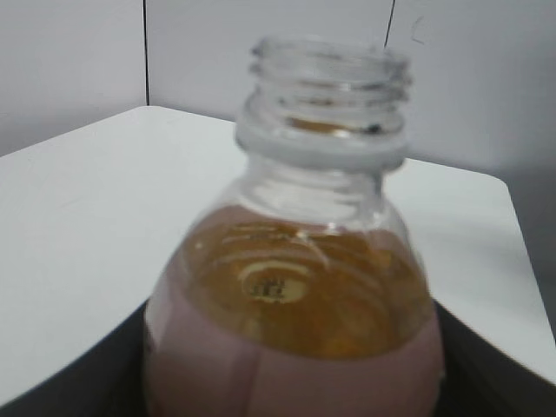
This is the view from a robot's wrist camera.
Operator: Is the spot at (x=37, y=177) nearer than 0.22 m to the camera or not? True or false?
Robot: False.
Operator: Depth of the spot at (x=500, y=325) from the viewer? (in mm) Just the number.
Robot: 314
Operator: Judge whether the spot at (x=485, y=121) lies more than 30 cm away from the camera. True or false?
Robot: True.
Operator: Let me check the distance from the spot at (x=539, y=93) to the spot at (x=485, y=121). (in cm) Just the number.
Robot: 6.9
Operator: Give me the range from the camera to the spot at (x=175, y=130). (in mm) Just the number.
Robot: 628
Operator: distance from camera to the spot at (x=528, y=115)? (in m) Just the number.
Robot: 0.562
